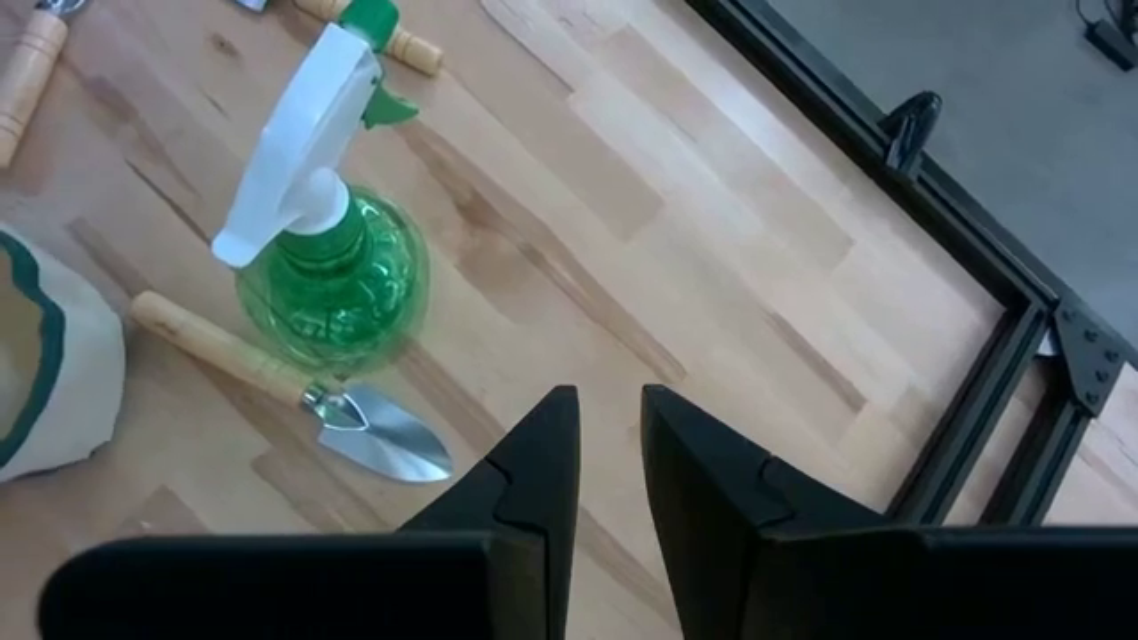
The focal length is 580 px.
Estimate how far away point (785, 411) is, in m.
0.355
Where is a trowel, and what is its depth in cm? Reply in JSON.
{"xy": [374, 432], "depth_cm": 29.4}
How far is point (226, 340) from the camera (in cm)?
28.3
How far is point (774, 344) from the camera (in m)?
0.367
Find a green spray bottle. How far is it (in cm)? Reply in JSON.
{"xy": [317, 240], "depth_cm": 21.1}
